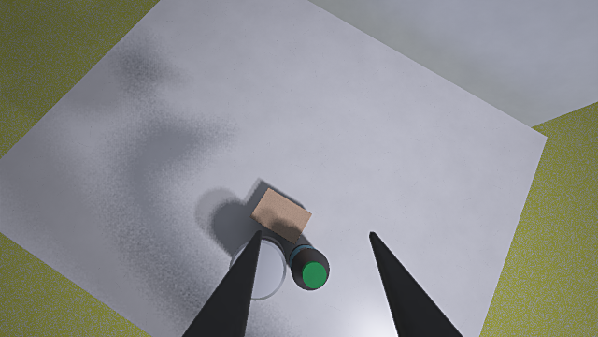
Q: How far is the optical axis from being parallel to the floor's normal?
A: Around 14 deg.
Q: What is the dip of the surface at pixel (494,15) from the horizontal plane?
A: Around 90 deg.
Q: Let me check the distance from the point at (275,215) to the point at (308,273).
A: Around 12.8 cm.
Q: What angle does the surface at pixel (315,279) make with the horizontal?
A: Around 0 deg.
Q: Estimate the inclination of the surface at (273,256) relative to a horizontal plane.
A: Around 1 deg.
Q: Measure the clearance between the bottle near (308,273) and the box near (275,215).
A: Around 0.6 cm.
